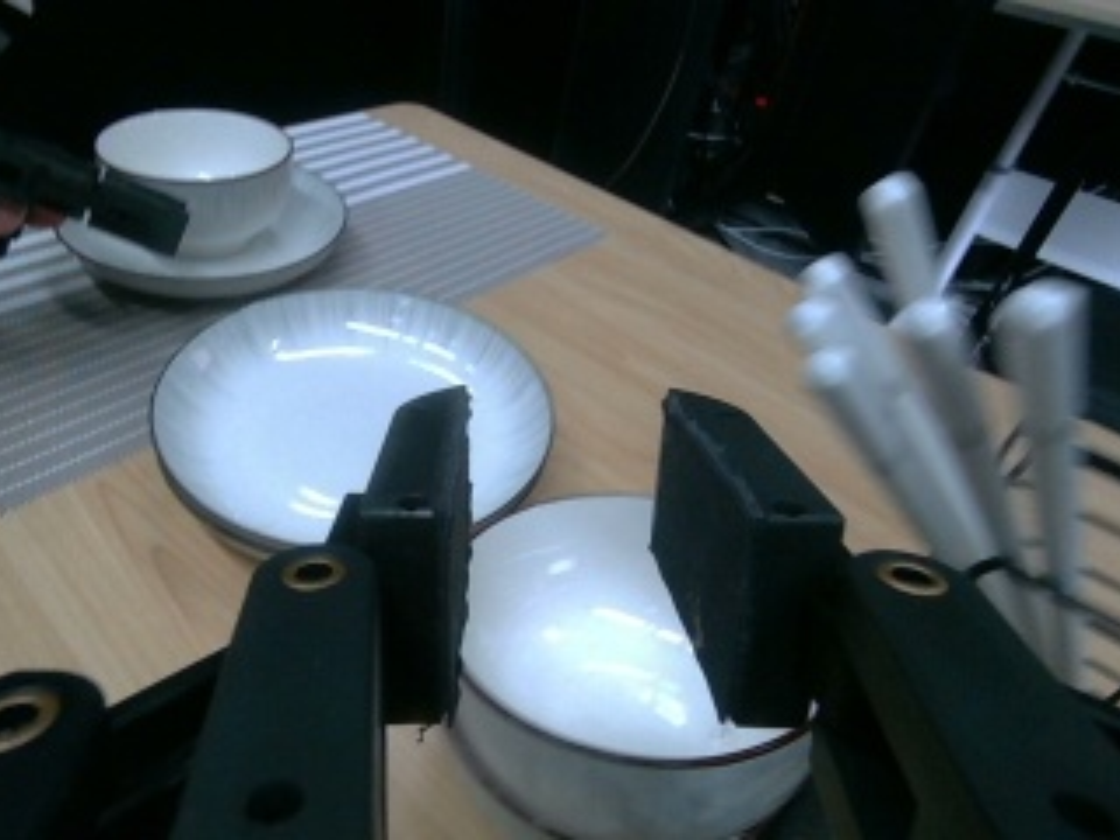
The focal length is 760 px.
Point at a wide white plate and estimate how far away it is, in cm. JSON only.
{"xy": [281, 393], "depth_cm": 38.3}
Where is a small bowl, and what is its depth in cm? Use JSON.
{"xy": [687, 764], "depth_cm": 16.6}
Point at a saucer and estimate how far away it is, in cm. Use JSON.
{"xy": [110, 264], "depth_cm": 42.3}
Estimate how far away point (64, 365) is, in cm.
40.3
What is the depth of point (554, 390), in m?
0.436
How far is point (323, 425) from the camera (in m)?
0.376
